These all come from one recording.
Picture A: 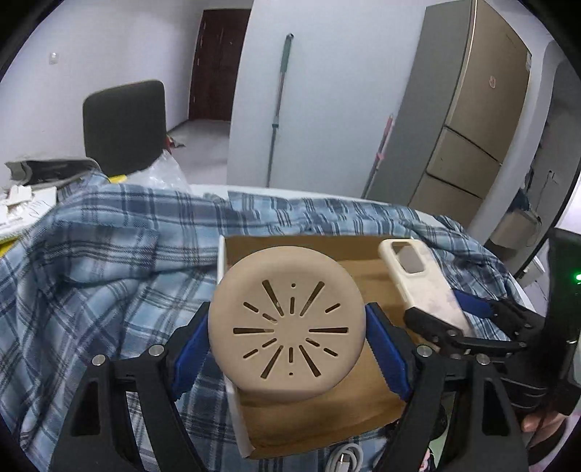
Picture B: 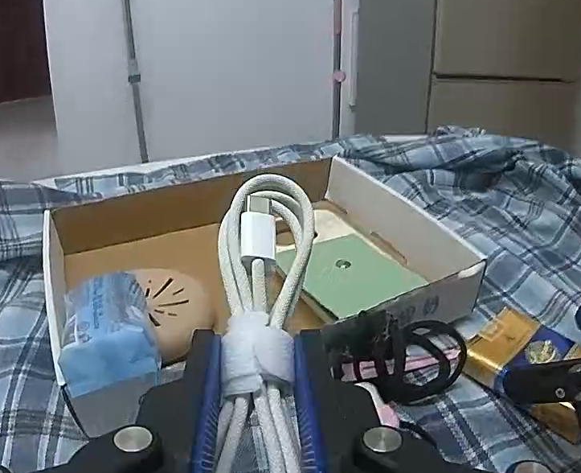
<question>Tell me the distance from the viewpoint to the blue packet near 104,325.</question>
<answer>About 0.198 metres.</answer>
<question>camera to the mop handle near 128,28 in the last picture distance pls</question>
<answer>About 1.259 metres.</answer>
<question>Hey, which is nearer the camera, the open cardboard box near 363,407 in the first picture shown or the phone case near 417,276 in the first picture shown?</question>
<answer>The open cardboard box.</answer>
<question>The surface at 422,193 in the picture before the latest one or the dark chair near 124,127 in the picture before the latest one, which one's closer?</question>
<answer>The dark chair near 124,127 in the picture before the latest one.</answer>
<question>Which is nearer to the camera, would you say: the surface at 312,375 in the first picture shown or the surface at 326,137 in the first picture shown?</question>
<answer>The surface at 312,375 in the first picture shown.</answer>
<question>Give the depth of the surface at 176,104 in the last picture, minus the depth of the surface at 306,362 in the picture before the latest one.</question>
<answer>1.326 metres.</answer>
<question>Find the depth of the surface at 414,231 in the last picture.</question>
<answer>About 0.341 metres.</answer>
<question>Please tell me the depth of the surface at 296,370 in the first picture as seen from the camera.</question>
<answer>About 0.092 metres.</answer>
